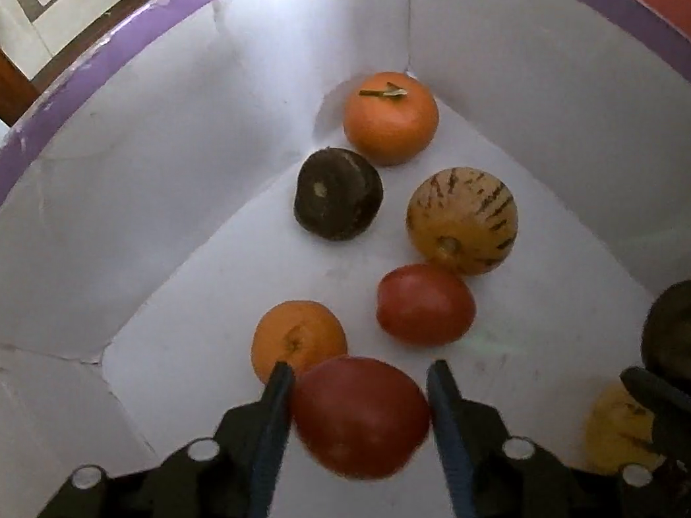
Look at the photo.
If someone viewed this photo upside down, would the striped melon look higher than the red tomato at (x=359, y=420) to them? no
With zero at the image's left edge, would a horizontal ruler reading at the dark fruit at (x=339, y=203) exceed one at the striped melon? no
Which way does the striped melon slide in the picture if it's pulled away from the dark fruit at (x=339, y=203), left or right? right
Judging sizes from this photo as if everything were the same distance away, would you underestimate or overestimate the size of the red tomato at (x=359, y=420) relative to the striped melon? overestimate
